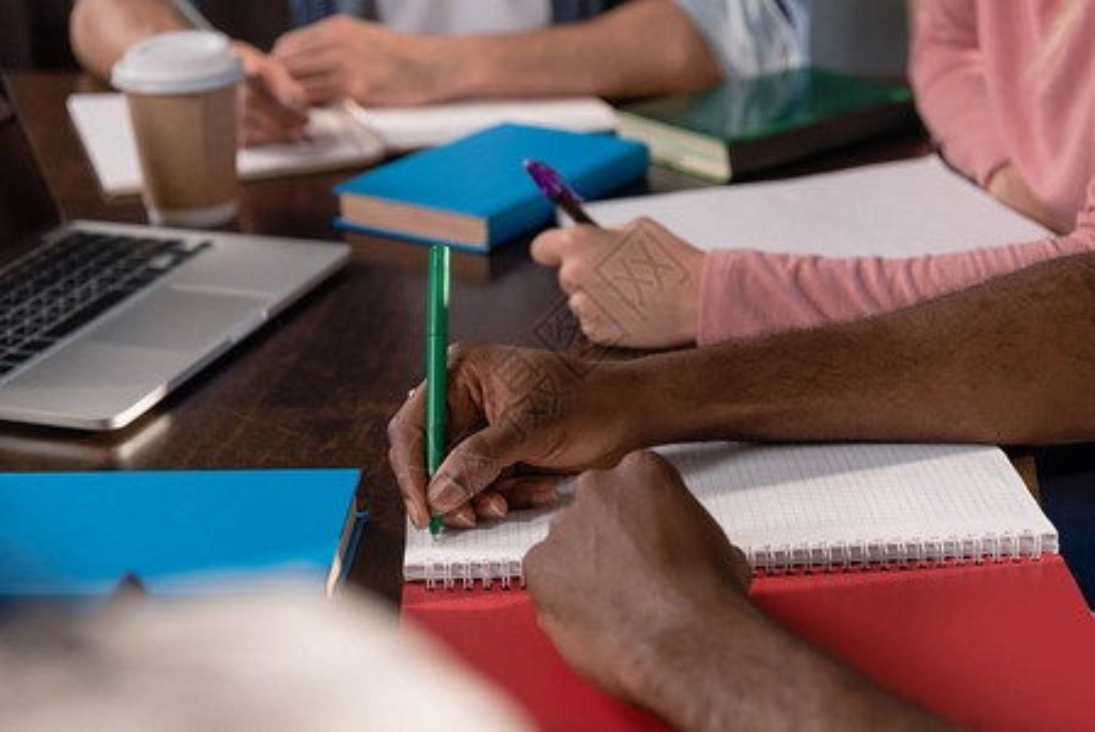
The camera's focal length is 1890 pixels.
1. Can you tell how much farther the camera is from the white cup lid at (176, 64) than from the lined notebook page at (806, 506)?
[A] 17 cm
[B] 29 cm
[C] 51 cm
[B] 29 cm
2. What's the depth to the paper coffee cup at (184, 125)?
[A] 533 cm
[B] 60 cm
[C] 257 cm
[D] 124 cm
[D] 124 cm
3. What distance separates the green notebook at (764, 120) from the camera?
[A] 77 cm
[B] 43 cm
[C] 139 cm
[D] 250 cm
[C] 139 cm
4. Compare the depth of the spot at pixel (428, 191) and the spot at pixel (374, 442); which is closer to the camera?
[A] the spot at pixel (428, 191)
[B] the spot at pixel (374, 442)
[B] the spot at pixel (374, 442)
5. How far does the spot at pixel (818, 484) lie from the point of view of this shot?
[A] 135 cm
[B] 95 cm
[B] 95 cm
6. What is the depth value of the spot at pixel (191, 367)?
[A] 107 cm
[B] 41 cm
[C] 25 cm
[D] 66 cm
[A] 107 cm
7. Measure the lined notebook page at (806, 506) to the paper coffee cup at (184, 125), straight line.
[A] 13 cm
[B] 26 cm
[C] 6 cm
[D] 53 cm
[D] 53 cm
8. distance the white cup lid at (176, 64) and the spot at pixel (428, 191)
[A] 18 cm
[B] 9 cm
[A] 18 cm
